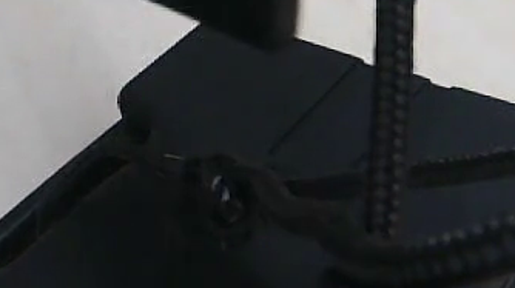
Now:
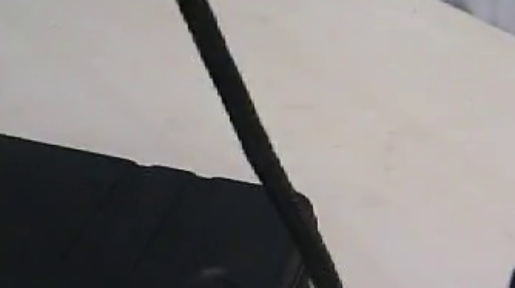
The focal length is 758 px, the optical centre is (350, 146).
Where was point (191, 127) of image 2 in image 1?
[432, 43]
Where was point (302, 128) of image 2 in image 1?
out of view
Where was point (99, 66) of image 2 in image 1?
out of view
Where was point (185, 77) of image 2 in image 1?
out of view
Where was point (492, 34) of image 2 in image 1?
out of view
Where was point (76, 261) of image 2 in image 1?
[286, 154]
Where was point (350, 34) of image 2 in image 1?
out of view
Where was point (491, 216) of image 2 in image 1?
out of view
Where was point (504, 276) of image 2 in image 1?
out of view
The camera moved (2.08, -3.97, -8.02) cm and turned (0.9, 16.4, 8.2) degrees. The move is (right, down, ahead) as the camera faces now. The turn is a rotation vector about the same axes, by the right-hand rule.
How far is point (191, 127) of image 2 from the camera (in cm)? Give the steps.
Match in image 1: (432, 43)
Lens distortion: small
With the camera's turn undone = (432, 43) rotated by (-0.9, -16.4, -8.2) degrees = (199, 59)
Parallax in y = 59 - 127 = -68 px
Pixels from centre = 59 - 146 = -87 px
Depth = (focal length · move down - pixels from centre · move ahead) / parallax = (758 · (-3.97) - (-87) · (-8.02)) / (-68) = (-3009.26 - 697.74) / (-68) = -3707 / (-68) = 54.5 cm
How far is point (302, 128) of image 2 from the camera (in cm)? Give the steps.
Match in image 1: out of view, so can't triangulate
Depth ≈ 54.3 cm
